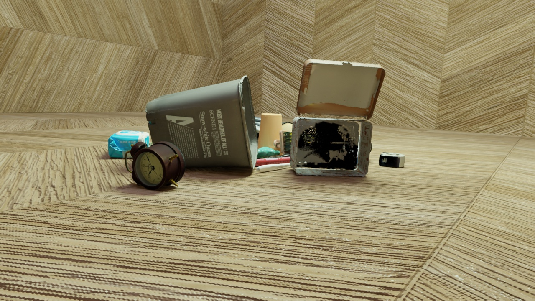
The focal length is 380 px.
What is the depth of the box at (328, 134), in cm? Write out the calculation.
Opposite edges: (345, 61), (325, 175)
Actual size ≈ 26.2 cm
Size in pixels = sqrt((345 - 325)^2 + (175 - 61)^2) = 116 px
Depth = focal length * actual size / size in pixels = 380 * 26.2 / 116 = 85.8 cm
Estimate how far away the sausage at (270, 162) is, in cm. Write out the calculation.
Opposite edges: (255, 162), (290, 159)
Actual size ≈ 8.6 cm
Size in pixels = sqrt((290 - 255)^2 + (162 - 159)^2) = 35 px
Depth = focal length * actual size / size in pixels = 380 * 8.6 / 35 = 93.4 cm
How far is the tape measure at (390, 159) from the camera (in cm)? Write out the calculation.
Opposite edges: (379, 159), (404, 161)
Actual size ≈ 7.1 cm
Size in pixels = sqrt((404 - 379)^2 + (161 - 159)^2) = 25 px
Depth = focal length * actual size / size in pixels = 380 * 7.1 / 25 = 107.9 cm
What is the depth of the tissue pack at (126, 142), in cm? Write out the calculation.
Opposite edges: (107, 143), (149, 143)
Actual size ≈ 11.1 cm
Size in pixels = 149 - 107 = 42 px
Depth = focal length * actual size / size in pixels = 380 * 11.1 / 42 = 100.4 cm
